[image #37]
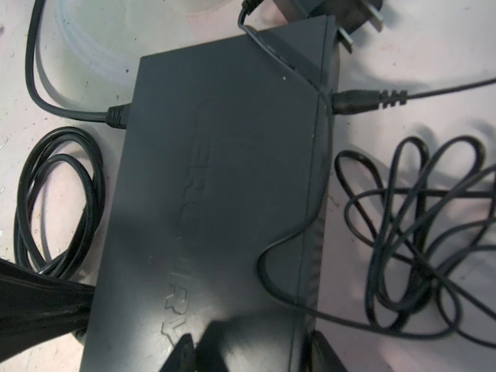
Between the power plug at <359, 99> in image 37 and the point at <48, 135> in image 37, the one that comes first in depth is the power plug at <359, 99> in image 37.
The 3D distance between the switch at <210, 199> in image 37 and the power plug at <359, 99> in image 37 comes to 6.6 cm.
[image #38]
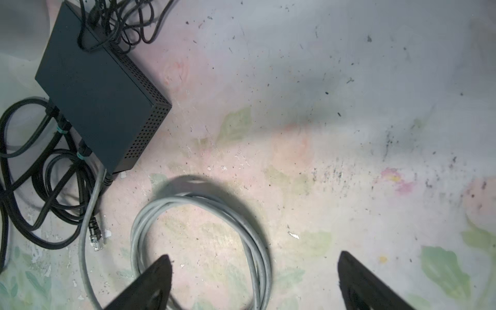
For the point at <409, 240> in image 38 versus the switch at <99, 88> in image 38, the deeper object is the switch at <99, 88> in image 38.
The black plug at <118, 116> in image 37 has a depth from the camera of 15.7 cm.
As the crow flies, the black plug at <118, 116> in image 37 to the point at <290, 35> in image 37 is 11.1 cm.
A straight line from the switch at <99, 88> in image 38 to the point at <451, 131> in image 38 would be 33.7 cm long.
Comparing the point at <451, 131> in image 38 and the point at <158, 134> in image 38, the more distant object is the point at <158, 134> in image 38.
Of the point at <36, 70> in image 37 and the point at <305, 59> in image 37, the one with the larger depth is the point at <36, 70> in image 37.
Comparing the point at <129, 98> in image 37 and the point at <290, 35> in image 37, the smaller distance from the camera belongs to the point at <290, 35> in image 37.
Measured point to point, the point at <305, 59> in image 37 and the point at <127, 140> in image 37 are 9.2 cm apart.
